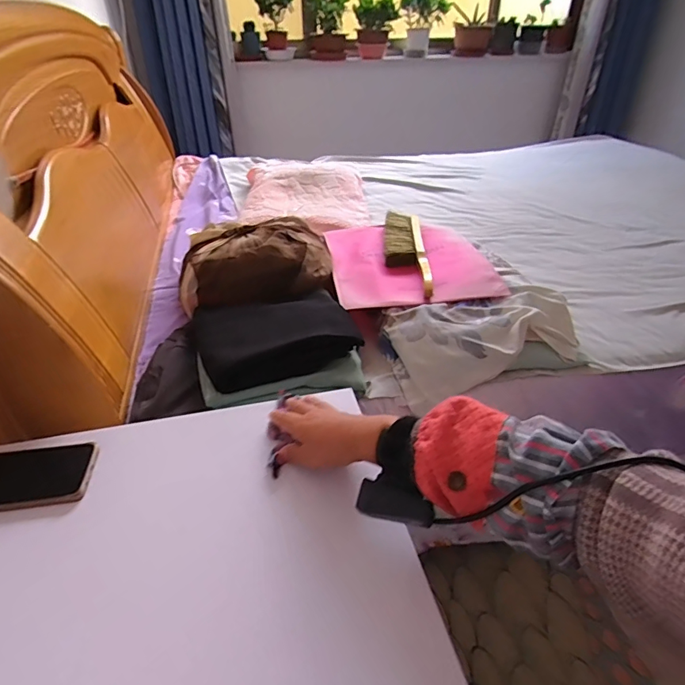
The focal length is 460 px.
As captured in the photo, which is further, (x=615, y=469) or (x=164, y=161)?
(x=164, y=161)

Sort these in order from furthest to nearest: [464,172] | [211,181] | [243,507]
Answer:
1. [464,172]
2. [211,181]
3. [243,507]

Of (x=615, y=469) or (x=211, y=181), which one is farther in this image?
(x=211, y=181)

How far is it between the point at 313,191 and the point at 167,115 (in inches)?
47.60

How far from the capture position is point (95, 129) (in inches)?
45.20

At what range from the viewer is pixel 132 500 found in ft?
1.602

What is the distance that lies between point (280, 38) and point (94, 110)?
139.7cm

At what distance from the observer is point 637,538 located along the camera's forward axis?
0.958 feet

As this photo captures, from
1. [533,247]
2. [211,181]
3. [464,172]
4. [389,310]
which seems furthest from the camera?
[464,172]

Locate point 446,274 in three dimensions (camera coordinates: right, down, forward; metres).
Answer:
(0.222, -0.145, 0.984)

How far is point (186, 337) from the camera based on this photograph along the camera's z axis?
80.4cm

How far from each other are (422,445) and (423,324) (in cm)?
43.1

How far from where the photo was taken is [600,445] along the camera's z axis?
346 millimetres

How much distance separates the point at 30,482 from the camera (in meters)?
0.565

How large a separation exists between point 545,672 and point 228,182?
5.391 feet

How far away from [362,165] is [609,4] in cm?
123.5

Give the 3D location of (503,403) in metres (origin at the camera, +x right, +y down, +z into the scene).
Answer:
(0.277, 0.105, 0.790)

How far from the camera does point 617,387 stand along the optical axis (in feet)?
2.867

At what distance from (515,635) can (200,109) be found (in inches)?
91.80

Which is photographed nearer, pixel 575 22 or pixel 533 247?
pixel 533 247

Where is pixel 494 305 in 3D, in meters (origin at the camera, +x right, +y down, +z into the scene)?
(0.285, -0.069, 0.865)

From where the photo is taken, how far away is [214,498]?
496 mm

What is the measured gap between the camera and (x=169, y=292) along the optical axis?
3.413 ft
